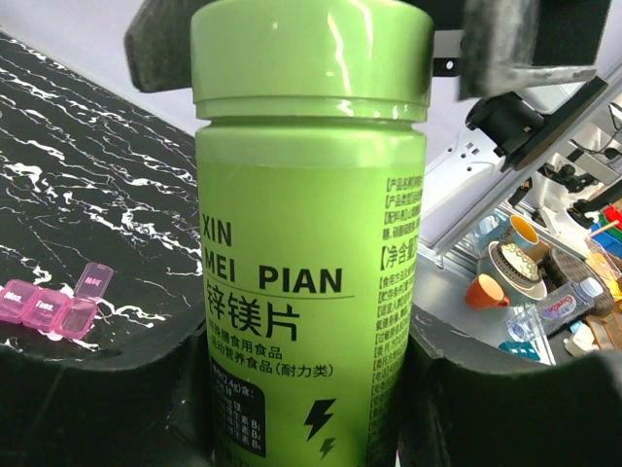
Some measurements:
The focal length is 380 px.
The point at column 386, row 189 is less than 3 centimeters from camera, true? No.
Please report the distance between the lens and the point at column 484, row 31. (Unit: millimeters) 63 millimeters.
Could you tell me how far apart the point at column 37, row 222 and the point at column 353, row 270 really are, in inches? 20.3 inches.
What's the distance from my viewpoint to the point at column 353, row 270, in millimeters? 71 millimeters.
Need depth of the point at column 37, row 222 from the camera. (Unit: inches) 18.0 inches.
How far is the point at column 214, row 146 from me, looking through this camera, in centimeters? 7.0 centimeters.
